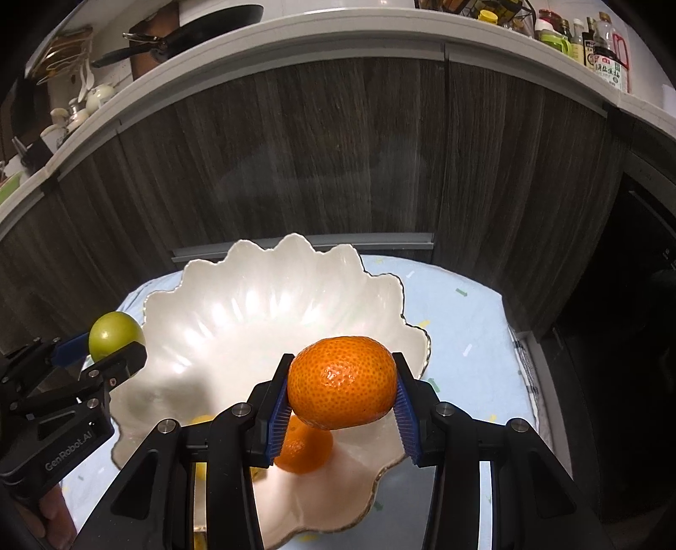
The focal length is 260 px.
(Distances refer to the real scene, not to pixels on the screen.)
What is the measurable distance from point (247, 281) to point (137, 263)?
0.52m

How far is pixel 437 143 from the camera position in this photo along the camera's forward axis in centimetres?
32.8

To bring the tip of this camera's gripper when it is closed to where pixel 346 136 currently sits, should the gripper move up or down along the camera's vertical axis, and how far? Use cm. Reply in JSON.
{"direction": "up", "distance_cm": 26.4}

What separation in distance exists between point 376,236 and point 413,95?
253 mm

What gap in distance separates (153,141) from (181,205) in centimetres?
14.7

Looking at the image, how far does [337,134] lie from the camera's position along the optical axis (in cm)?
33.3

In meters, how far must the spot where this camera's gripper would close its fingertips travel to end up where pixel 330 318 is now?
0.12

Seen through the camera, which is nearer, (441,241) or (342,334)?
(342,334)

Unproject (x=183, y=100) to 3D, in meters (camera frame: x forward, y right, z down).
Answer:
(0.276, -0.253, -0.306)

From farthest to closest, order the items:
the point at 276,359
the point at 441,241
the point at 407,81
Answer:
the point at 441,241 > the point at 407,81 > the point at 276,359

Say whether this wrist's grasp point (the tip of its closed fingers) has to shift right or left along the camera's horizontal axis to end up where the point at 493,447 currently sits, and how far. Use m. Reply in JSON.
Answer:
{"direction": "right", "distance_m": 0.044}

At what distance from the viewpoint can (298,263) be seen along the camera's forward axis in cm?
26.5

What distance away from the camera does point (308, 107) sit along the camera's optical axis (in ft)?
0.99

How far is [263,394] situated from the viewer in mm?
83

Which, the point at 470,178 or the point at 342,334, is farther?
the point at 470,178

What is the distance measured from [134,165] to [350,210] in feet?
1.46

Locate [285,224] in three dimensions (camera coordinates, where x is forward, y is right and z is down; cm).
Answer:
(45.5, -10.1, -12.2)

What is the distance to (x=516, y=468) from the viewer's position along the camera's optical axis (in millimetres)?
44

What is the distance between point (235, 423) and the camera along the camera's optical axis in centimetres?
6.5

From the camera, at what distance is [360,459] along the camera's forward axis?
0.502 ft

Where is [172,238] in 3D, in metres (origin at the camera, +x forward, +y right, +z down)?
(0.480, -0.374, -0.117)

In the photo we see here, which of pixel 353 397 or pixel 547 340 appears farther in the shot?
pixel 547 340

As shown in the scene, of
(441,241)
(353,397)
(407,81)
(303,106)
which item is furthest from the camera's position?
(441,241)

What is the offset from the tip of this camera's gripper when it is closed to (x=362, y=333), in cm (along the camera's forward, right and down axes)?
(10.0, 1.7, 0.0)

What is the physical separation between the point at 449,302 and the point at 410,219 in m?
0.22

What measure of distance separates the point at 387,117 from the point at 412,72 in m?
0.08

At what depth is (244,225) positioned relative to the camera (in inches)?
18.04
